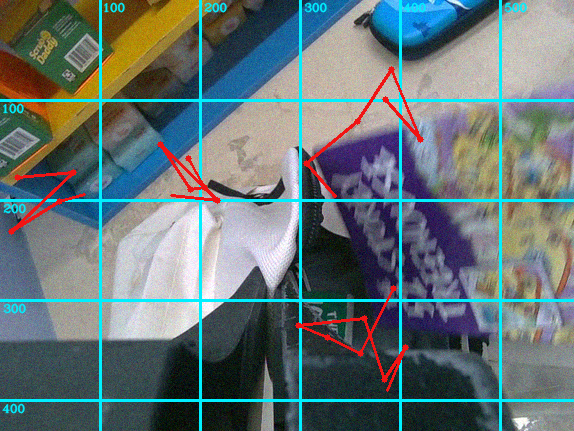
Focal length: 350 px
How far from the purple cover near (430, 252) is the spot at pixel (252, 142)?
about 32.6cm
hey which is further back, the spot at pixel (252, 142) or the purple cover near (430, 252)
the spot at pixel (252, 142)
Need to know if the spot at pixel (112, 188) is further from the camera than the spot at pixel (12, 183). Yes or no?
yes
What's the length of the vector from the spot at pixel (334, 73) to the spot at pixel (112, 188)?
about 35.3cm
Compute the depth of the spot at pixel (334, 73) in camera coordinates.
about 45.8cm
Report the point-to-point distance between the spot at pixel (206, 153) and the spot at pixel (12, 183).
about 22.2cm
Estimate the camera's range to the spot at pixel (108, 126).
about 46.7cm
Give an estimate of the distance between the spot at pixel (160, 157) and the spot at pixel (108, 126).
about 7.6cm
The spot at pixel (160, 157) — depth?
about 49.6cm
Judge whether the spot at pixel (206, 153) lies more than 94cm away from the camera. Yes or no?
no
